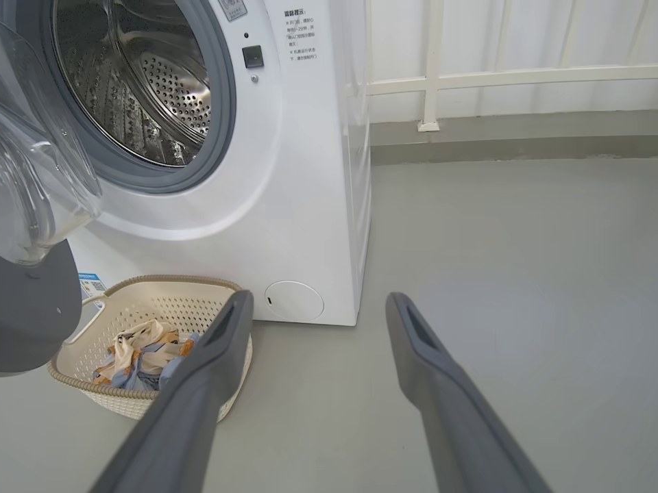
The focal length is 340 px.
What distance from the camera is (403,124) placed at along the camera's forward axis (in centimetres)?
119.8

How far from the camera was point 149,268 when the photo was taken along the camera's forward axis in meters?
0.59

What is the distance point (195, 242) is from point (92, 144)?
21.0 cm

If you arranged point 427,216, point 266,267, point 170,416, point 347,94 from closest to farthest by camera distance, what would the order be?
point 170,416 → point 347,94 → point 266,267 → point 427,216

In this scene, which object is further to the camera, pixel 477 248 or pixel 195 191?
pixel 477 248

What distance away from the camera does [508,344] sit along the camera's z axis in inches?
22.03

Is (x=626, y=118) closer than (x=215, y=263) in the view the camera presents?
No

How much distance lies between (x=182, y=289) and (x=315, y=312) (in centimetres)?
24.1

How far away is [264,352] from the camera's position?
0.60 metres

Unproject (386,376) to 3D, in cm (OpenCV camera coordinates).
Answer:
(8.9, 20.1, 53.7)

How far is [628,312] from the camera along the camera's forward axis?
58.2cm

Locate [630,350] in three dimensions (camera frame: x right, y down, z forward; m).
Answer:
(0.453, 0.157, 0.527)

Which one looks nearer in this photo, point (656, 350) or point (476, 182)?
point (656, 350)

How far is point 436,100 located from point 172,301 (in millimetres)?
1055

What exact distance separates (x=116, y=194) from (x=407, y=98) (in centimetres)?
95.6

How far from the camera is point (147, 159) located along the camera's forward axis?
53.0 cm

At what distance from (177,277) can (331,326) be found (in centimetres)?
28.8

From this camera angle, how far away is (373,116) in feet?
3.91

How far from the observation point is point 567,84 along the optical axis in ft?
3.67

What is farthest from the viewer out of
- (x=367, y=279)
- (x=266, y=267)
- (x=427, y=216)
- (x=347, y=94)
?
(x=427, y=216)

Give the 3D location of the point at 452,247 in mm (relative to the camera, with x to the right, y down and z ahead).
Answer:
(271, 2, 777)

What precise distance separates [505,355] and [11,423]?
815mm

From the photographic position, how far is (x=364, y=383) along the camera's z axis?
531 millimetres
